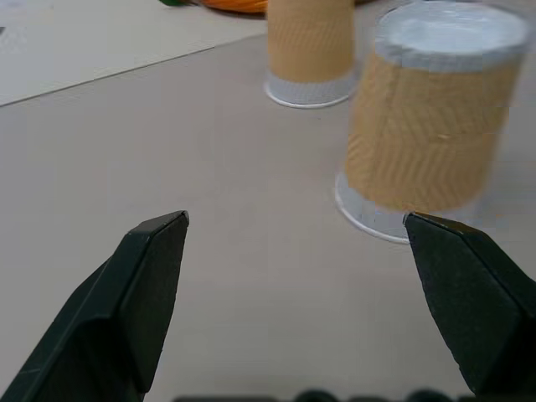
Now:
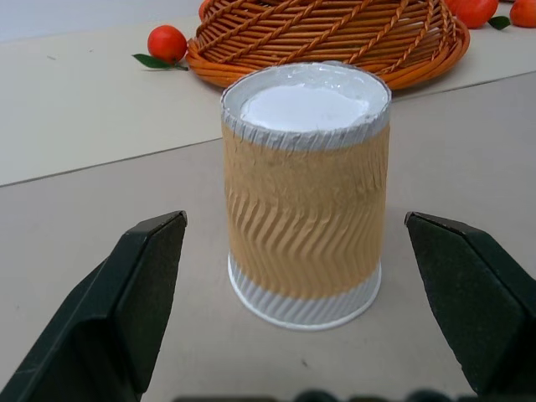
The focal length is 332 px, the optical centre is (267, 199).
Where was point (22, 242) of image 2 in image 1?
[143, 95]
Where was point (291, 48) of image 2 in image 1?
out of view
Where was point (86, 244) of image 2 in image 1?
[187, 91]
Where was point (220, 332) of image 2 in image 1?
[284, 110]
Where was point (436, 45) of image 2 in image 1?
out of view
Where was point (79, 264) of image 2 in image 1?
[187, 98]
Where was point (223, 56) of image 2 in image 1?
out of view
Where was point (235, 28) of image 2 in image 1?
out of view
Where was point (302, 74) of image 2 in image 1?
out of view
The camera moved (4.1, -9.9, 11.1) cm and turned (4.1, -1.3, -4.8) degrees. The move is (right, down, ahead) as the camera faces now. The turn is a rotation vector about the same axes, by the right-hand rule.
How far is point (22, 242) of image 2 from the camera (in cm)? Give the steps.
Same point in image 1: (143, 95)
Lens distortion: small
Corrected for the turn = (143, 95) rotated by (-4.1, 1.3, 4.8) degrees = (162, 112)
Disparity in x = 162 - 22 = 140 px
Pixels from centre = 162 - 267 = -105 px
Depth = (focal length × move right - pixels from centre × move ahead) / disparity = (332 × 4.1 - (-105) × 11.1) / 140 = (1361.2 - (-1165.5)) / 140 = 2526.7 / 140 = 18.0 cm
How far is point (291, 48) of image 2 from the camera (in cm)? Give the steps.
Same point in image 1: out of view, so can't triangulate
Estimated depth ≈ 25.3 cm
